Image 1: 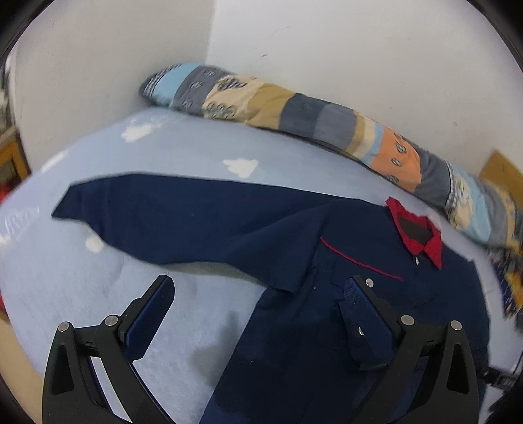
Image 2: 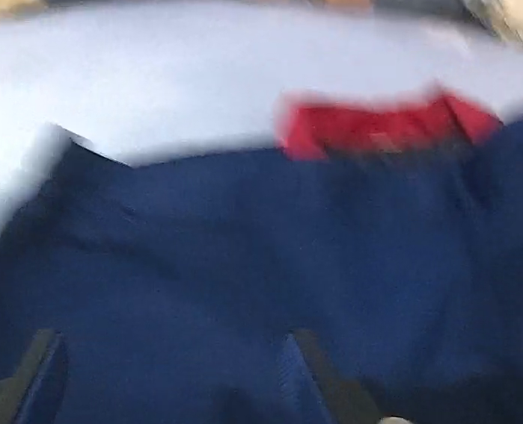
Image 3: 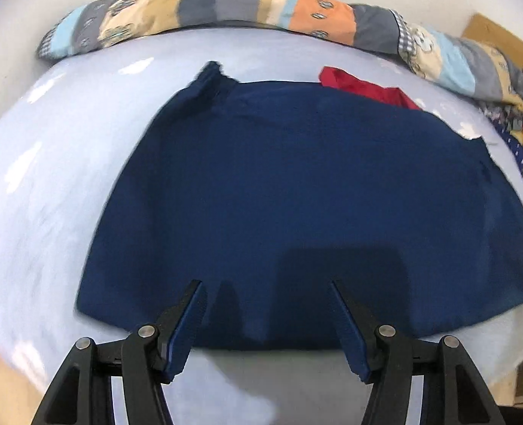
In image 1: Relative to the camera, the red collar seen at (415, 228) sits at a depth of 36.3 centimeters.
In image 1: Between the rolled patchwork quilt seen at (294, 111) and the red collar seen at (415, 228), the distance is 46.4 centimeters.
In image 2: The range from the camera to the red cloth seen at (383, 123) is 36.8 centimeters.
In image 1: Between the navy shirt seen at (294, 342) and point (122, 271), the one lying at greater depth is point (122, 271).
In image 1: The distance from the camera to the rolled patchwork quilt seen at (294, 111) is 53.7 centimeters.
